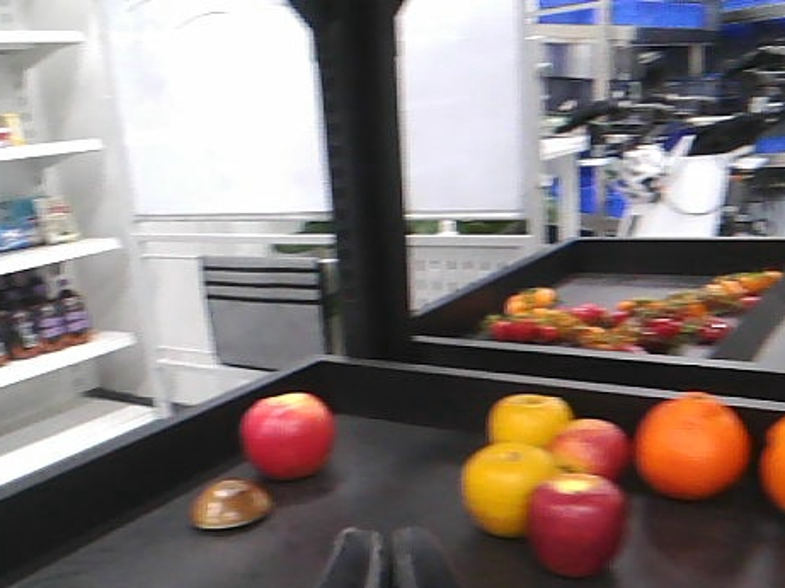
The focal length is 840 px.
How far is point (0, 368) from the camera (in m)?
2.42
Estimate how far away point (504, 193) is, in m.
1.62
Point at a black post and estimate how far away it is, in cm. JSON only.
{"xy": [351, 29], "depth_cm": 95.4}
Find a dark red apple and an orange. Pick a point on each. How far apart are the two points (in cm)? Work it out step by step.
Dark red apple: pixel (595, 447), depth ≈ 76.7 cm
Orange: pixel (692, 443), depth ≈ 72.9 cm
Gap across the image ≈ 7.4 cm
Depth gap = 76.7 − 72.9 = 3.8 cm
Distance = √(gap across the image² + depth gap²) = √(7.4² + 3.8²) = 8.3 cm
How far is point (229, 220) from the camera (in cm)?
209.1
